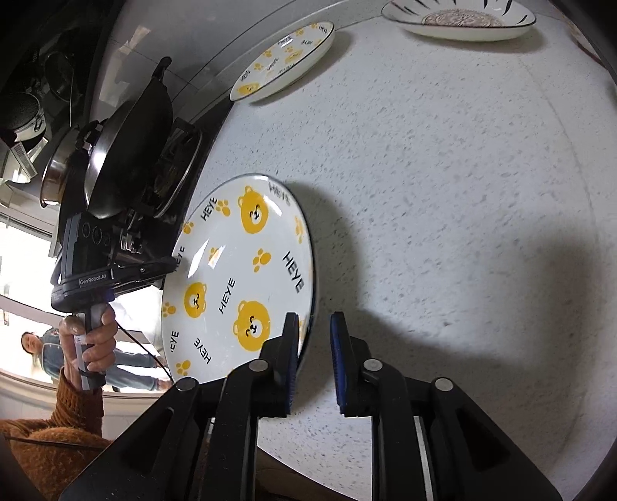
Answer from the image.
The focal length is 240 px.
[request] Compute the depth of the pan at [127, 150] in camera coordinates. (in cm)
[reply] 31.7 cm
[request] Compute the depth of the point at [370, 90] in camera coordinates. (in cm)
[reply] 21.7 cm
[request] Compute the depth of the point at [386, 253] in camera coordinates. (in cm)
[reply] 16.9 cm
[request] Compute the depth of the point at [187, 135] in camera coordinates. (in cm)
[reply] 46.2 cm
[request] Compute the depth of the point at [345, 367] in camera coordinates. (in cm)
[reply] 8.0 cm
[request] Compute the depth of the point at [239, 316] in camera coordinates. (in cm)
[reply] 22.6 cm
